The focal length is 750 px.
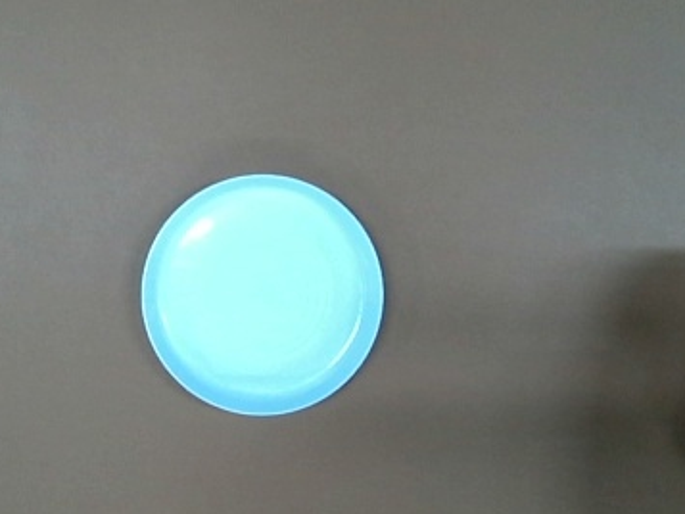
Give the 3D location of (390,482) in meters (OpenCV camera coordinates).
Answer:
(0.038, 0.183, 0.600)

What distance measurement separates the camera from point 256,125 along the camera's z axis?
584 millimetres

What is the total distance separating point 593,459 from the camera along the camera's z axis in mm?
617

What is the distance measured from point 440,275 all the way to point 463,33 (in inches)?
7.44

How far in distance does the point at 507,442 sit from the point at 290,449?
17.6 centimetres

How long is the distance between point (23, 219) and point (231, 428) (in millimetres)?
233

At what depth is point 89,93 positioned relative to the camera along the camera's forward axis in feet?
1.869

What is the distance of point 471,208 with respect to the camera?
0.603 meters

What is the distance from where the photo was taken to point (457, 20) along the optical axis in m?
0.599

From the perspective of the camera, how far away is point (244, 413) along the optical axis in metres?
0.571

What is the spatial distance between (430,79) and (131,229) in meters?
0.262

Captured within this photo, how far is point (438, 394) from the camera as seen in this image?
0.603 metres

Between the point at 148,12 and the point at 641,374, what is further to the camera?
the point at 641,374

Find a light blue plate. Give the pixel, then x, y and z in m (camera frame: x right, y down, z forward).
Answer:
(263, 294), at (-0.062, 0.030, 0.581)

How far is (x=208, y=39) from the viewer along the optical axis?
0.579 m

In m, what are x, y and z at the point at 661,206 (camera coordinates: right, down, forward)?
(0.251, -0.039, 0.619)
